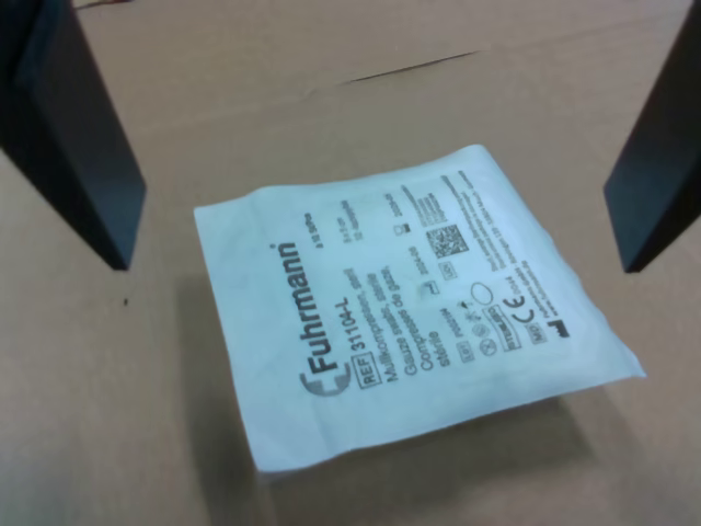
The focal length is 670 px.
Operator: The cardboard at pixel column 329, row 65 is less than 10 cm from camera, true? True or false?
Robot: false
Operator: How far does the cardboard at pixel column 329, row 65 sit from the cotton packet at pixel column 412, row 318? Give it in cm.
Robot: 12.2
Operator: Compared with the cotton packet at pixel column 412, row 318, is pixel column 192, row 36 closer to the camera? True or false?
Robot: false
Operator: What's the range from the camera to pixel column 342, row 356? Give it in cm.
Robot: 13.6
